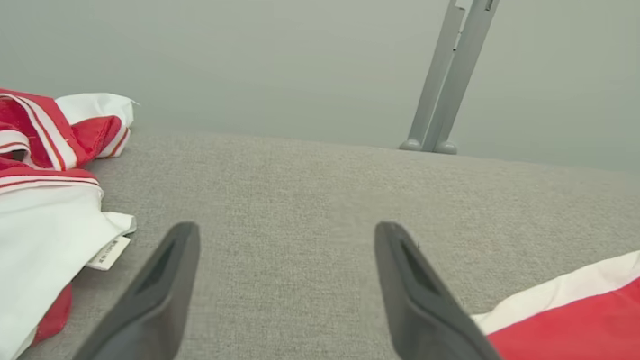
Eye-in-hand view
The depth at the spot at pixel 467,26 is 731 millimetres.
The depth at the spot at pixel 50,59 is 654 millimetres.
The depth at the spot at pixel 184,281 is 87 millimetres.
The depth at the spot at pixel 45,122 is 314 millimetres.
The depth at the spot at pixel 250,252 is 277 millimetres.
The depth at the spot at pixel 333,109 is 767 millimetres.
Along the camera's viewing axis, the spot at pixel 36,108 is 314 millimetres out.
